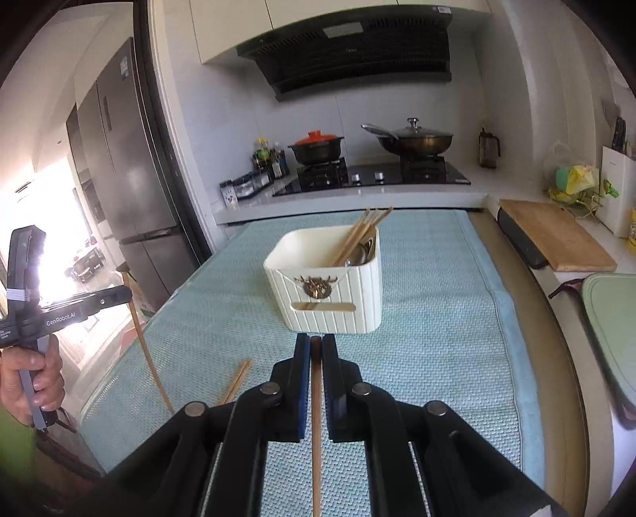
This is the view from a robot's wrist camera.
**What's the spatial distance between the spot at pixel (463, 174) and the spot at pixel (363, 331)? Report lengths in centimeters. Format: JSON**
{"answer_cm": 82.8}

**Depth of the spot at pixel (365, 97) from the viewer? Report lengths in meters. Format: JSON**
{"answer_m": 0.976}

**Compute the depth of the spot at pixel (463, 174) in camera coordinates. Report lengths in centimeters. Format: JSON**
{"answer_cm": 78.5}

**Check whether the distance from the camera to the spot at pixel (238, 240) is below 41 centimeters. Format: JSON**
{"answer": false}

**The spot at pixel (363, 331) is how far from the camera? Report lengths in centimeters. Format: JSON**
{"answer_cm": 36.2}

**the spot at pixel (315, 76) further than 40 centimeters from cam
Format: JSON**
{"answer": true}

